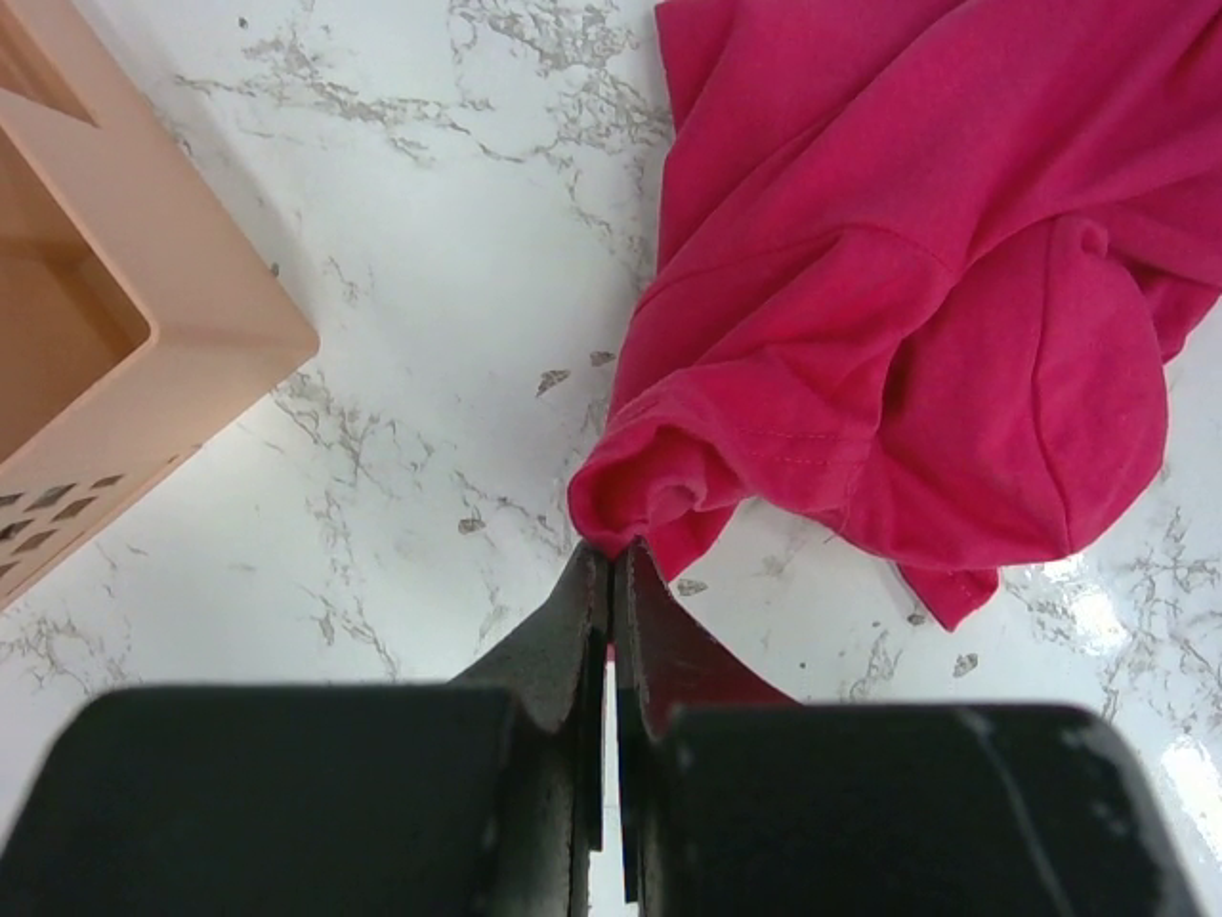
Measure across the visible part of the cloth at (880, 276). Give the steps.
Real span ≈ 17.4 cm
Edge pixels: (659, 237), (1187, 332)
Span in the image = sqrt((1187 - 659)^2 + (332 - 237)^2) = 536 px
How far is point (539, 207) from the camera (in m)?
0.266
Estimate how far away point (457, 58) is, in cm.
26.3
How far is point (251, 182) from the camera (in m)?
0.274
